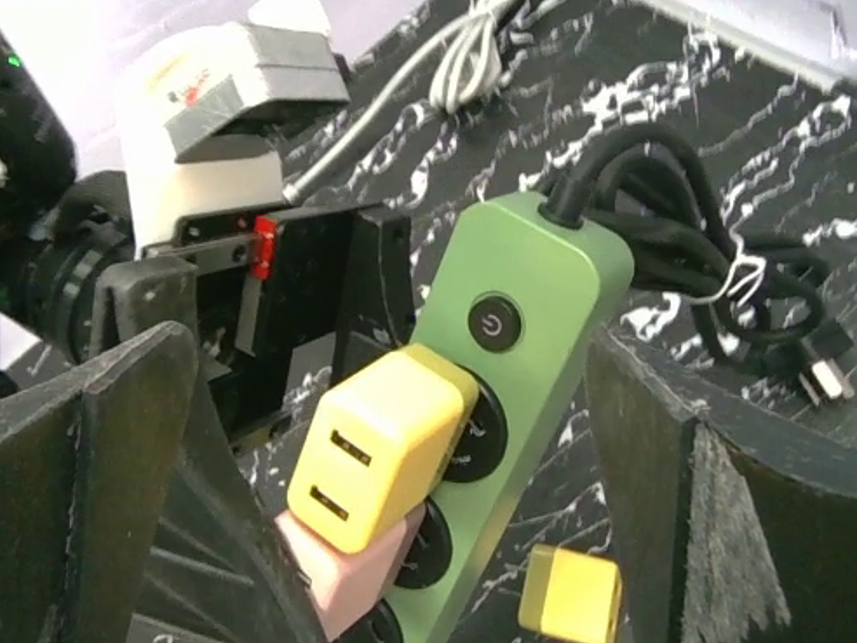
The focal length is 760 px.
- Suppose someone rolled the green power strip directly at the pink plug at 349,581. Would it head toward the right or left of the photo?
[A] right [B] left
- B
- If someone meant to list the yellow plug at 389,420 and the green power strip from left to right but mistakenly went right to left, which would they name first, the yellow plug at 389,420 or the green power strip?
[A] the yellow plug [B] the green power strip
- B
